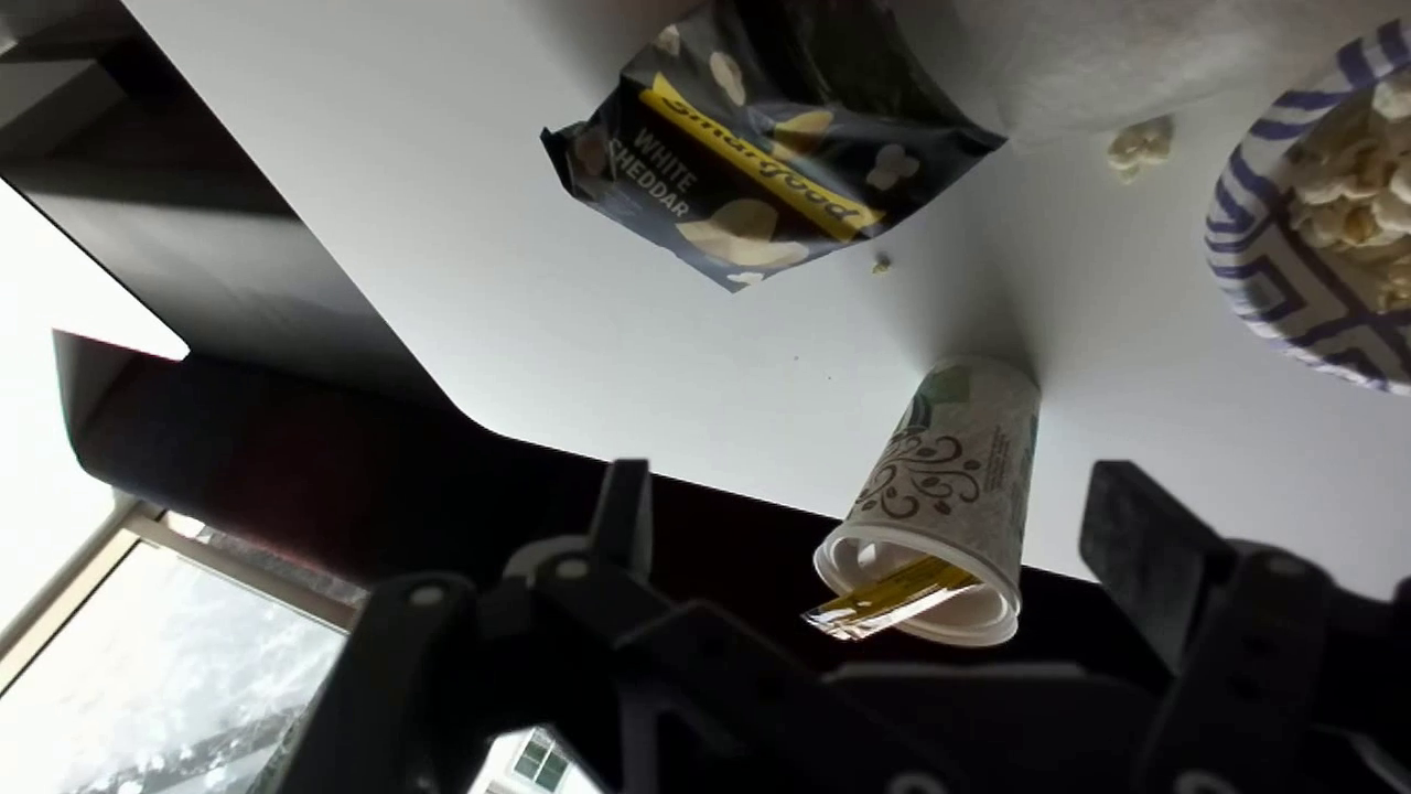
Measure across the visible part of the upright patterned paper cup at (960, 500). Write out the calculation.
Real size ≈ 7.3 cm
Endpoints: (859, 491), (1027, 506)
Size in pixels = sqrt((1027 - 859)^2 + (506 - 491)^2) = 169 px
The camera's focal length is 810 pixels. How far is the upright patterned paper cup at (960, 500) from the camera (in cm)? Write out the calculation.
Distance from the camera = focal length * real size / size in pixels = 810 * 7.3 / 169 = 35.0 cm
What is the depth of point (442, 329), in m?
0.641
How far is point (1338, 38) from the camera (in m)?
0.224
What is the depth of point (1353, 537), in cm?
38.5
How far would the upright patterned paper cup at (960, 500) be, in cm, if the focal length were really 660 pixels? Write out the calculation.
Distance from the camera = focal length * real size / size in pixels = 660 * 7.3 / 169 = 28.5 cm
